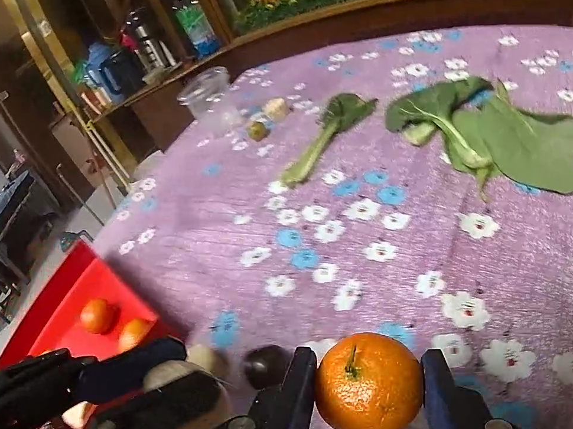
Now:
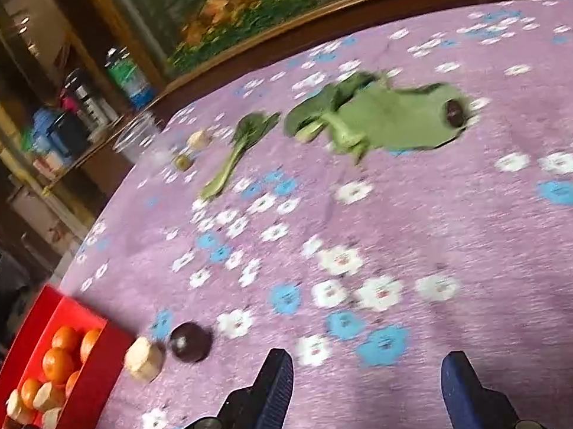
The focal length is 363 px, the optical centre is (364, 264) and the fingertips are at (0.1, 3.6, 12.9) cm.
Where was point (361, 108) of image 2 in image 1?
[487, 123]
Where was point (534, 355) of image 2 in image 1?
out of view
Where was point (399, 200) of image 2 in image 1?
[531, 249]
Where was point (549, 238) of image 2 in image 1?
out of view
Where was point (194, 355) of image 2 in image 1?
[270, 381]
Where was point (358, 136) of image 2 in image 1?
[487, 157]
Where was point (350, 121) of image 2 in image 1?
[471, 134]
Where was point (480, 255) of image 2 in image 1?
out of view
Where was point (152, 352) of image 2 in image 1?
[214, 364]
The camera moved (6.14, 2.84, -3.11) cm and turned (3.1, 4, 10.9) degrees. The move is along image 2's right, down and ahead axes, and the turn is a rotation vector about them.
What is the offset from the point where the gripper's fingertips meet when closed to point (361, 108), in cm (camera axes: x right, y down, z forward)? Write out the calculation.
Same point in image 1: (487, 123)
Lens distortion: too large to triangulate
Depth ~ 30.3 cm
Right of the camera ~ -0.3 cm
Down from the camera ~ -13.9 cm
From the fingertips = (right, down, depth) - fingertips = (-0.3, -13.9, 30.3) - (0.1, 3.6, 12.9) = (-0.4, -17.5, 17.4) cm
Between the fingers? no
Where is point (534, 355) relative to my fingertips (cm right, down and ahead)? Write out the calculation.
Same point in image 1: out of view, so can't triangulate
Depth ~ 14.9 cm
Right of the camera ~ 7.7 cm
Down from the camera ~ 4.2 cm
From the fingertips = (right, down, depth) - fingertips = (7.7, 4.2, 14.9) - (0.1, 3.6, 12.9) = (7.6, 0.6, 2.0) cm
Between the fingers? no
